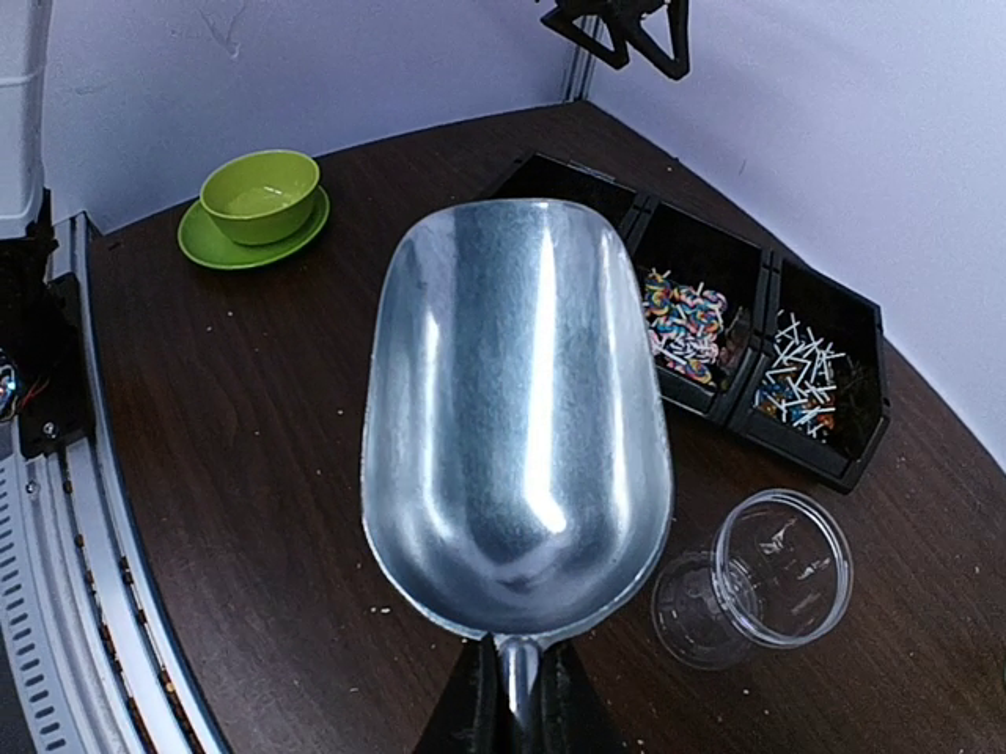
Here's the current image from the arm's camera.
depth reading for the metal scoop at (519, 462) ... 4.2 in
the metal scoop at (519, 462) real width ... 2.3 in
